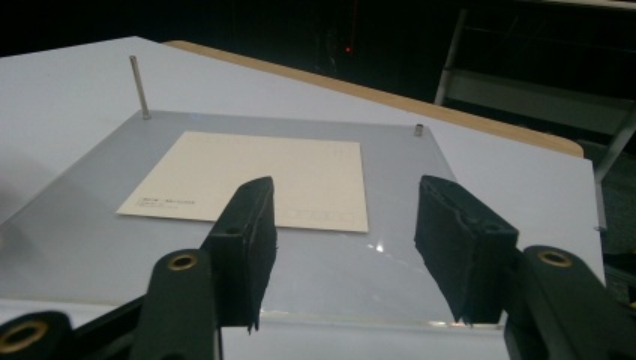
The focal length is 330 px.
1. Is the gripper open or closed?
Open
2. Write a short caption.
A black gripper reaches toward a cream paper item lying on a clear panel on a white table.
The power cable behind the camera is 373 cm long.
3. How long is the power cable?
373 cm
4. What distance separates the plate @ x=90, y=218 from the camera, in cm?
About 24 centimeters.
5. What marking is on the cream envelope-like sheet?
It has small lines of dark print near its lower left corner.
